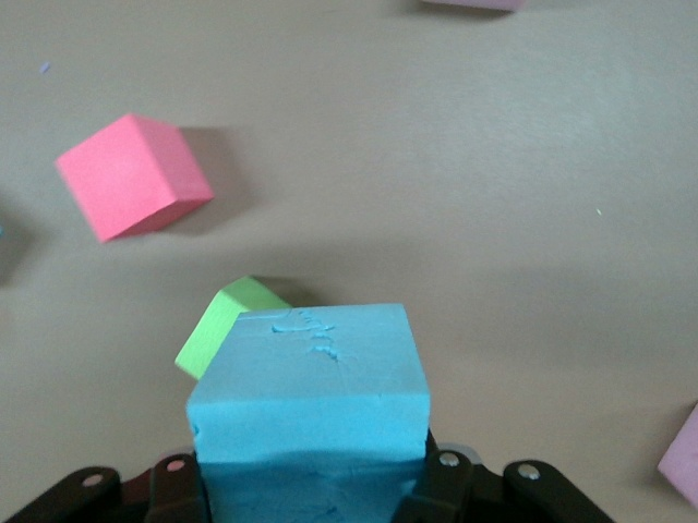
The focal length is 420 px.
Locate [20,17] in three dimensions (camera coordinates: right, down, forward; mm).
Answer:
(-245, -182, 311)

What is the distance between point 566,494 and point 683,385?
283 millimetres

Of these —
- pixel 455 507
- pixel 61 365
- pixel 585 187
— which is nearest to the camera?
pixel 455 507

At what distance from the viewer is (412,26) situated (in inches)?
11.14

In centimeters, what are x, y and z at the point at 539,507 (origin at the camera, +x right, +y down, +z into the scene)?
(4.2, 5.4, 9.3)

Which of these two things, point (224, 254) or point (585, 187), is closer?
point (585, 187)

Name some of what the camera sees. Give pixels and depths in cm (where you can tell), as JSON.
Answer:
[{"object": "red block", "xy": [132, 175], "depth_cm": 26.1}, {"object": "green block", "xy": [225, 328]}, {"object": "blue block", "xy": [312, 381], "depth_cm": 11.2}]

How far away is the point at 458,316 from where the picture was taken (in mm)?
312

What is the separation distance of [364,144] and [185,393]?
0.246m

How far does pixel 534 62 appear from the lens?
278 millimetres

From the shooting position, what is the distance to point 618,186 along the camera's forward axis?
285mm

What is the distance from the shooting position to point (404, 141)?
29.6 centimetres

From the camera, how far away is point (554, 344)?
308 mm

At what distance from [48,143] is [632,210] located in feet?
1.424

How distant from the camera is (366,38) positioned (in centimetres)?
28.7

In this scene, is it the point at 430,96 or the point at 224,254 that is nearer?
the point at 430,96

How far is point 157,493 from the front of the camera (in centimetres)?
9.8

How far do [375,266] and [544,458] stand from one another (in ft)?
0.652
